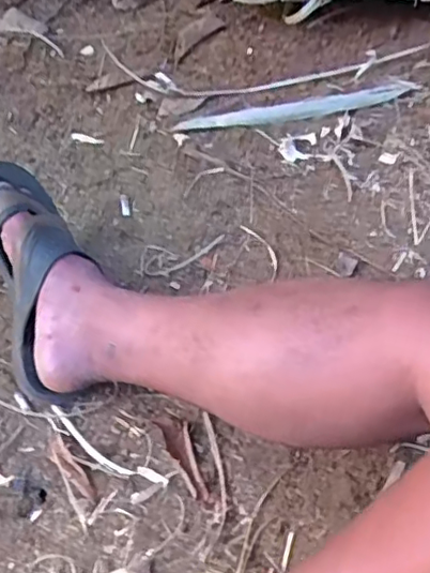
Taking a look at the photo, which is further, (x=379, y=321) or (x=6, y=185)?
(x=6, y=185)

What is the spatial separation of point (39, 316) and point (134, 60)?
498 millimetres

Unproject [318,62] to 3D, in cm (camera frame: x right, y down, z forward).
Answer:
(14.3, -31.1, 92.9)

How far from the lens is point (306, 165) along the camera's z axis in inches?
32.67

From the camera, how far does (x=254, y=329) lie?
508mm

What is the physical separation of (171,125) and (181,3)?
0.995 feet

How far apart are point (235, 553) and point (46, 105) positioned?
64.6cm

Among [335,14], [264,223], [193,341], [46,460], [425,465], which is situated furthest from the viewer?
[335,14]

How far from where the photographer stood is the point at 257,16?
3.268ft

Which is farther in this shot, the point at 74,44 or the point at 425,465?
the point at 74,44

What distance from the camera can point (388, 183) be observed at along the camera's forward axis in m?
0.811

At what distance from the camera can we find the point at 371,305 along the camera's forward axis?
47.9 cm

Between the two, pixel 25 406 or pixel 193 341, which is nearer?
pixel 193 341

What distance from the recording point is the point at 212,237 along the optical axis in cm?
77.1

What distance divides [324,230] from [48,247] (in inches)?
12.72

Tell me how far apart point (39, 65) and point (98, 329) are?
538 mm

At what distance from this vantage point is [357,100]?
0.876 meters

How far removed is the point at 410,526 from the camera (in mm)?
363

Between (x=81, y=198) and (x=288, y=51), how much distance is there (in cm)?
37.2

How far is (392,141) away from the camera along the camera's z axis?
2.746 feet

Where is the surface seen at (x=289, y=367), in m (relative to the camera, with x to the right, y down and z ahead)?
(0.055, 0.061, 0.480)

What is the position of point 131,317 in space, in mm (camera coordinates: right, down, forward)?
(-79, 29, 599)

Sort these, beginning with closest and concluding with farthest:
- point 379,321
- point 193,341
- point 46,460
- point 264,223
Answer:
point 379,321 → point 193,341 → point 46,460 → point 264,223
